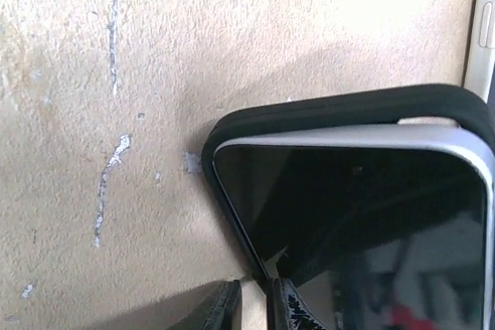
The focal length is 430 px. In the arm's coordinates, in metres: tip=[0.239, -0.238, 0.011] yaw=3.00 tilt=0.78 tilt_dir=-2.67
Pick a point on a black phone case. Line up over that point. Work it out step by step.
Black phone case: pixel (348, 105)
Going straight down, the gripper lands at: (254, 287)
Offset right in the picture ~ 0.008 m
Offset up in the picture ~ 0.065 m
Picture right, in the arm's axes = (cos(yaw), sin(yaw)) = (cos(3.00), sin(3.00)) = (-0.990, 0.141)
Picture up, in the arm's axes = (-sin(yaw), cos(yaw)) = (-0.141, -0.990)
Move = offset right * picture right + offset up * picture up = 0.008 * (-0.990, 0.141) + 0.065 * (-0.141, -0.990) = (-0.017, -0.063) m
New position = tip + move = (0.239, -0.238) + (-0.017, -0.063) = (0.222, -0.301) m
Length of the move = sqrt((-0.017)**2 + (-0.063)**2) = 0.065 m
Lined up already (within 0.02 m)? 0.065 >= 0.02, so no
